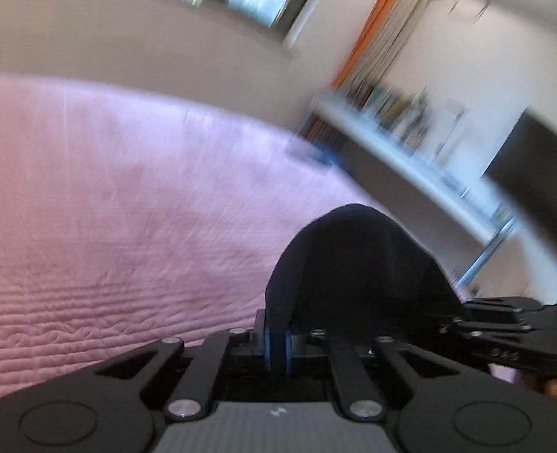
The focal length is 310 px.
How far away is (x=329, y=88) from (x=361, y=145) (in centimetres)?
45.9

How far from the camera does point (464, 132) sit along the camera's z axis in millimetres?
1632

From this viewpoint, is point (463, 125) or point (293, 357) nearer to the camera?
point (293, 357)

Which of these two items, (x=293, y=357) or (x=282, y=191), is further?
(x=282, y=191)

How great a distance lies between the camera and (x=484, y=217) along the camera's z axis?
1172 mm

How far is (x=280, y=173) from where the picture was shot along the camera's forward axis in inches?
28.70

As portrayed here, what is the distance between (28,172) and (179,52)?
1.319 meters

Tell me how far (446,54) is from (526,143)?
828 mm

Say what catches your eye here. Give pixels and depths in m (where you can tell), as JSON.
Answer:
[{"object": "dark garment", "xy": [353, 263]}, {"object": "white shelf", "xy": [407, 159], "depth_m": 1.433}]

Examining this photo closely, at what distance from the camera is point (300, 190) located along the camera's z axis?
698mm

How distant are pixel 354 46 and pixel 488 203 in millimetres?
1335

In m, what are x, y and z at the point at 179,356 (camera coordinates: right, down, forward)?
(-0.031, 0.040, 0.086)

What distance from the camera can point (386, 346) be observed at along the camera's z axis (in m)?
0.087

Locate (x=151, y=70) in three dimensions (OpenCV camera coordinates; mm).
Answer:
(-621, -777, 1299)

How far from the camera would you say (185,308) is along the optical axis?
10.88 inches

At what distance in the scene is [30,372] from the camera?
0.477ft

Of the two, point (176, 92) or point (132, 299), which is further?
point (176, 92)

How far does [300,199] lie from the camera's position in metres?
0.655
